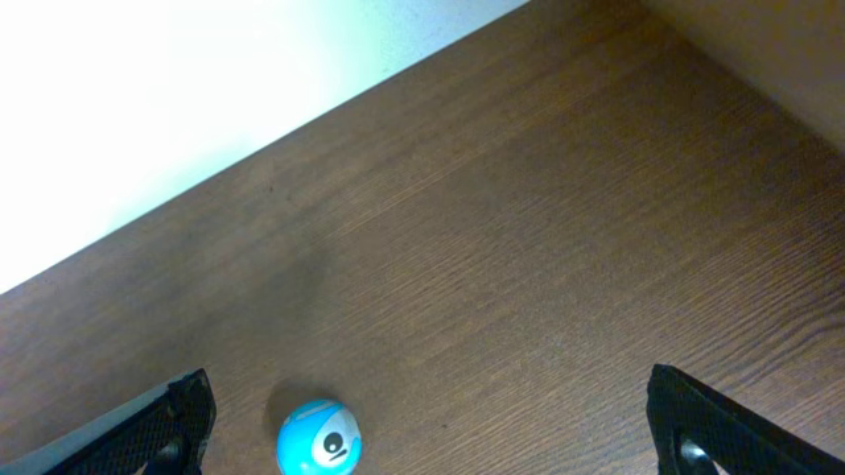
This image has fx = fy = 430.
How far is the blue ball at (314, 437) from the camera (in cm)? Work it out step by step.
Real size ~ 5.6 cm
Edges: (279, 437), (361, 437)
Size in pixels = 361 - 279 = 82 px
Depth = focal length * real size / size in pixels = 430 * 5.6 / 82 = 29.4 cm
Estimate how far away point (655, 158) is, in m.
0.384
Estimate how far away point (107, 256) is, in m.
0.446
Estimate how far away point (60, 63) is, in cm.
31.6
